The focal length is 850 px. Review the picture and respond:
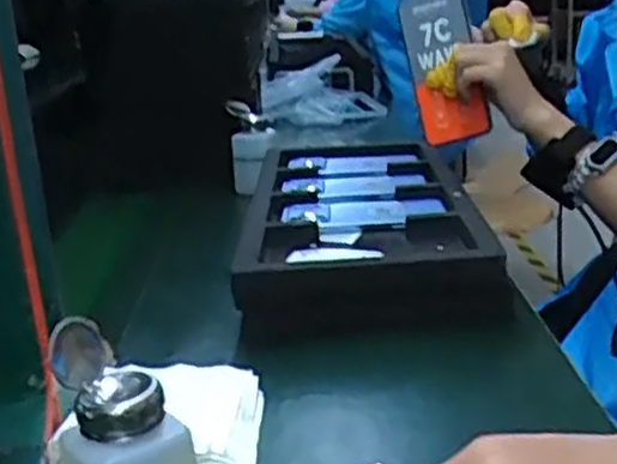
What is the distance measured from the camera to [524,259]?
246.4cm

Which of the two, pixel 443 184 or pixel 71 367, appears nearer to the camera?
pixel 71 367

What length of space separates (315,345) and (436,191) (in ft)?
0.92

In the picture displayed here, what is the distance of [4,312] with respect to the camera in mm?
513

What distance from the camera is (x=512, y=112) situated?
2.692ft

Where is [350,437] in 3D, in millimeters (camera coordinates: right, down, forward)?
(26, 129, 536)

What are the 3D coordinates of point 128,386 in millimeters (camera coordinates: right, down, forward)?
(-85, 74, 413)

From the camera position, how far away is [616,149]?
763 millimetres

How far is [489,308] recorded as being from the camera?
0.64 meters

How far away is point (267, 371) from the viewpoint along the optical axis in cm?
61.1

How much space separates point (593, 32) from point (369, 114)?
58.9 centimetres

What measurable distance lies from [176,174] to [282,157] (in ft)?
0.74

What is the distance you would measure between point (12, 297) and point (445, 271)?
307mm

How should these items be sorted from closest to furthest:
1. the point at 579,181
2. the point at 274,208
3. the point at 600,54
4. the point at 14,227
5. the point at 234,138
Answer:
the point at 14,227 → the point at 579,181 → the point at 274,208 → the point at 600,54 → the point at 234,138

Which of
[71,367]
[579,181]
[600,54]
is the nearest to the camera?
[71,367]

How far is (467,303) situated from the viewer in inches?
25.13

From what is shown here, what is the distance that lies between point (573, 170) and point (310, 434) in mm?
397

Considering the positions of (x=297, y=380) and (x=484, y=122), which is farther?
(x=484, y=122)

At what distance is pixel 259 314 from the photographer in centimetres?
64.8

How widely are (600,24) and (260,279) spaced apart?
518mm

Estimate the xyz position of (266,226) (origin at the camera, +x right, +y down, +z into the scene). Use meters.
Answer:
(-0.037, -0.005, 0.762)

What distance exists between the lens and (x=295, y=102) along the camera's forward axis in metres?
1.52

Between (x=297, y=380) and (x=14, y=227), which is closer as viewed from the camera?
(x=14, y=227)
